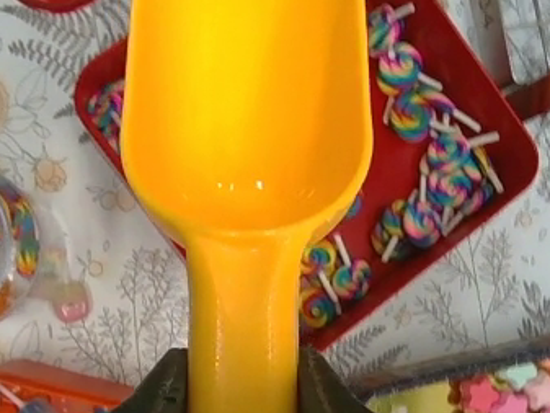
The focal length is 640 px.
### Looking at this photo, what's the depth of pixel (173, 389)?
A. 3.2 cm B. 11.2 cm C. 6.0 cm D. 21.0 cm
B. 11.2 cm

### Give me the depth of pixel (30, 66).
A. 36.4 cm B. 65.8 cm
A. 36.4 cm

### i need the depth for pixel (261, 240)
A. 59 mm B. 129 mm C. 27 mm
B. 129 mm

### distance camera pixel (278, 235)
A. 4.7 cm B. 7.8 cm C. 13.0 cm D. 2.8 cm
C. 13.0 cm

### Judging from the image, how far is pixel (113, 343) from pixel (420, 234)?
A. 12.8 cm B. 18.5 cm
B. 18.5 cm

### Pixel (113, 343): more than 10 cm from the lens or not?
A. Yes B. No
A. Yes

